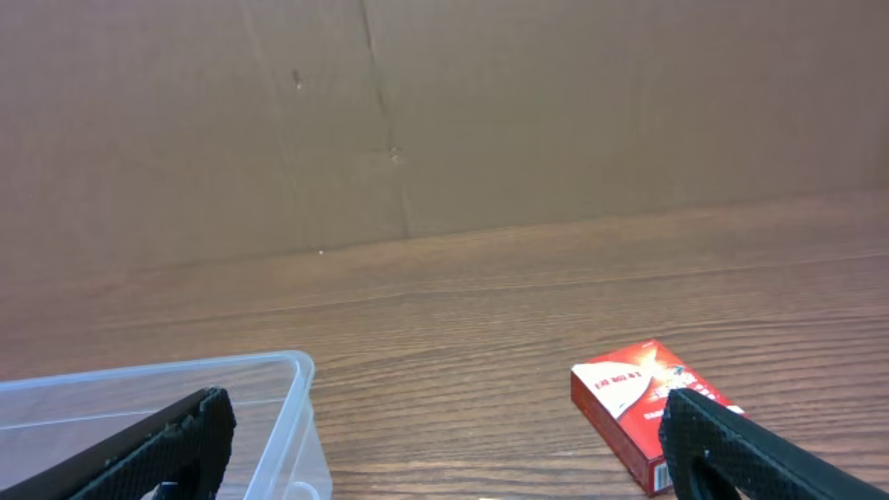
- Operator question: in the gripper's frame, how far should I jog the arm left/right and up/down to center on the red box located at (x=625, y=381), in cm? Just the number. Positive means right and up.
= +12.5, -13.8
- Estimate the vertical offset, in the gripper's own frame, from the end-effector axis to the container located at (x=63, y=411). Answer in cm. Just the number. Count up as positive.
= -14.5
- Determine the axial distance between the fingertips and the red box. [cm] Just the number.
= 16.9
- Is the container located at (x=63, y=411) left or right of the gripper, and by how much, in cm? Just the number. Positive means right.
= -24.5
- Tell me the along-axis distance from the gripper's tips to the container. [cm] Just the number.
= 14.5
